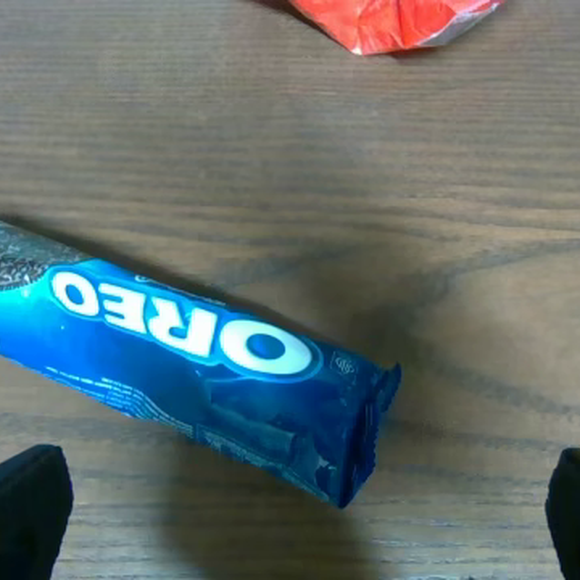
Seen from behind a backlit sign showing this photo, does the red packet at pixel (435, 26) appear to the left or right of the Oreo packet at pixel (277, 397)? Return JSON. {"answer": "left"}
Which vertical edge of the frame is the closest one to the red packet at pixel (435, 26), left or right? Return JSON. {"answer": "right"}
